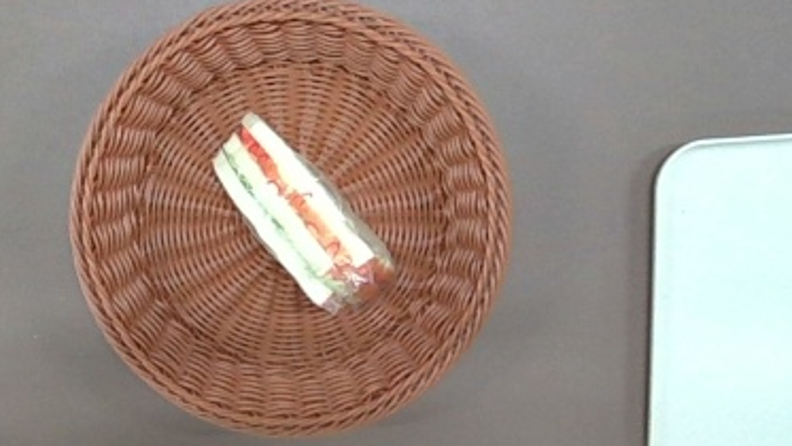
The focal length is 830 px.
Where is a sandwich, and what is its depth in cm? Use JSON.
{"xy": [296, 215], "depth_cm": 50.4}
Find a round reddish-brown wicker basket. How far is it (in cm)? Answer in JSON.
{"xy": [145, 309], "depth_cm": 58.9}
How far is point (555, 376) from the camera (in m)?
0.630
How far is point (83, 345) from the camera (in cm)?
61.6
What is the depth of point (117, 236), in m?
0.574
